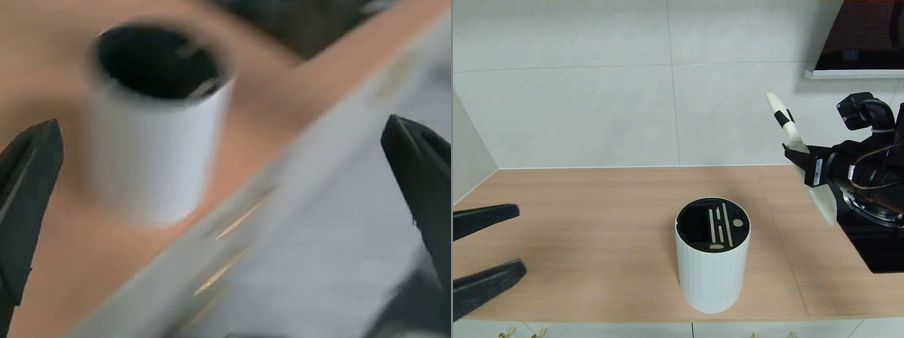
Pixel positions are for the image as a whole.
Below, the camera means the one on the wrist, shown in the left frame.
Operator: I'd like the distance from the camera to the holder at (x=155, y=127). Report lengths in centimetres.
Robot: Approx. 40.0cm.
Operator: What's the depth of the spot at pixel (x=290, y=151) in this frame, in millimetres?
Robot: Approx. 721mm.
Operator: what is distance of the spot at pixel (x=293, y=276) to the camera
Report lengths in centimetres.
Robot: Approx. 144.4cm.
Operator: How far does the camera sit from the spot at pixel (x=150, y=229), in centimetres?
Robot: Approx. 53.8cm.
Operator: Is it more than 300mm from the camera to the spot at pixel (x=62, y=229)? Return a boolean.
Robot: True
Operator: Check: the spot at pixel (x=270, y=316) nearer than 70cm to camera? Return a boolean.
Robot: False
